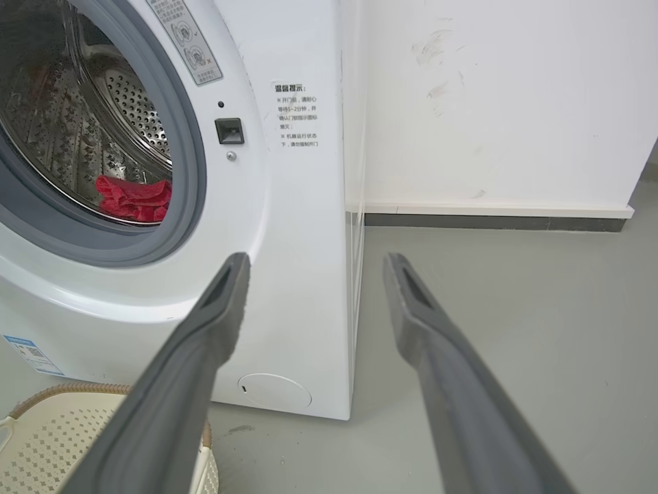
Please tell me the depth of the surface at column 592, row 253 as seen from the camera.
[1] 33.5 in [2] 22.8 in
[1]
Please tell me the depth of the surface at column 547, row 248 as seen from the camera.
[1] 34.6 in [2] 16.0 in [3] 10.9 in [4] 23.6 in
[1]
Please tell me the depth of the surface at column 145, row 394 as seen from the camera.
[1] 4.3 in [2] 0.8 in [3] 1.4 in [4] 2.4 in
[4]
